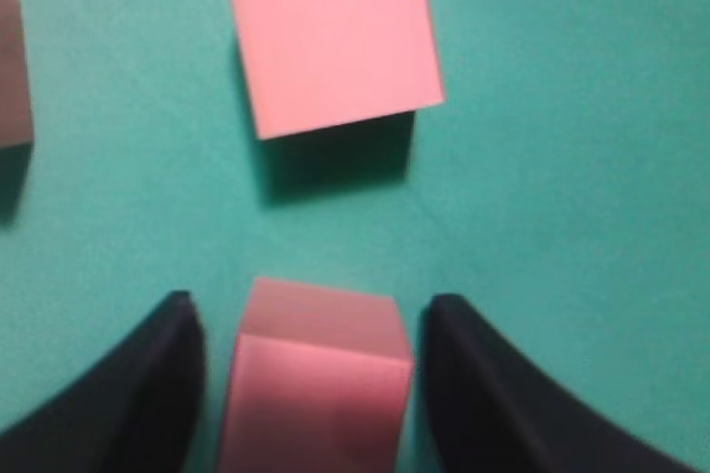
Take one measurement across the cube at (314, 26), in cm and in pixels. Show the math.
Actual span ≈ 3.0 cm
Edges: (240, 41), (428, 4)
Span in the image = √((428 − 240)² + (41 − 4)²) = 192 px
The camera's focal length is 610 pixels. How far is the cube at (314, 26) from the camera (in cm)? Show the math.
Distance = focal length × actual span ÷ span in the image = 610 × 3.0 ÷ 192 = 9.5 cm
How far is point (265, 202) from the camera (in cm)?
13.1
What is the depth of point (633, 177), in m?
0.131
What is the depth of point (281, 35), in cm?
9.6
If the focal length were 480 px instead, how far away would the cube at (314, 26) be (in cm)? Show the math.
Distance = focal length × actual span ÷ span in the image = 480 × 3.0 ÷ 192 = 7.5 cm
